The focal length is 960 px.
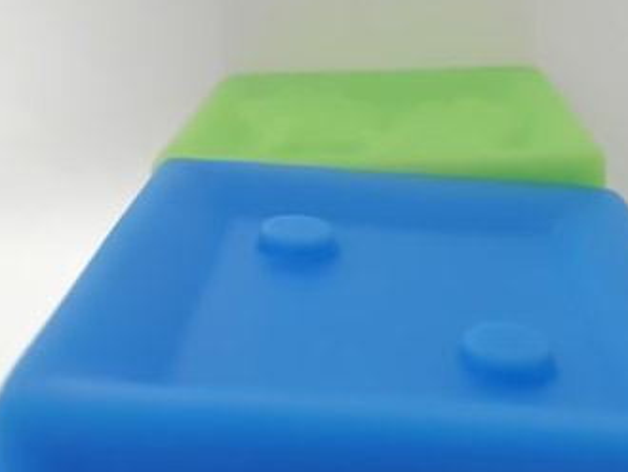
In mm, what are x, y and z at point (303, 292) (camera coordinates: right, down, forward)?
(-1, 5, 86)

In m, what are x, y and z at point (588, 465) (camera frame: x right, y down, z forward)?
(0.020, 0.016, 0.069)

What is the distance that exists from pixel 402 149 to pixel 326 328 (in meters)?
0.048

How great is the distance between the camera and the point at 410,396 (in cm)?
7.1

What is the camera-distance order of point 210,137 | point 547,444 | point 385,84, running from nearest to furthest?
point 547,444 < point 210,137 < point 385,84

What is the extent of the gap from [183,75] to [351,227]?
0.250 ft

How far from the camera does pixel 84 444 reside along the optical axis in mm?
70

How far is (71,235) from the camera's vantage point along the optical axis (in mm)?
177

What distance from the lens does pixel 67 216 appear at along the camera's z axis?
0.176 metres

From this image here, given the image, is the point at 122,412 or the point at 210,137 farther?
the point at 210,137

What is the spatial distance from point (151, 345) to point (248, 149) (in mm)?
47

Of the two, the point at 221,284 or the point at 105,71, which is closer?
the point at 221,284

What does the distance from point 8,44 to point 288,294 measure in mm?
102

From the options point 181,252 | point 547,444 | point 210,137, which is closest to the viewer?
point 547,444

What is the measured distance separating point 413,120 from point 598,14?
0.145 ft

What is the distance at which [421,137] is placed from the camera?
12.7 cm

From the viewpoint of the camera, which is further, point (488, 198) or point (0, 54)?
point (0, 54)

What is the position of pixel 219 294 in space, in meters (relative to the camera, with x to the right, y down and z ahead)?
(-0.008, 0.005, 0.084)

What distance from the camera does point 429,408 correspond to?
70mm

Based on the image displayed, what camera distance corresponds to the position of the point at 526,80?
0.506 ft

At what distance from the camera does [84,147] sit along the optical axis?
0.171 m

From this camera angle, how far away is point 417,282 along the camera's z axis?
88mm
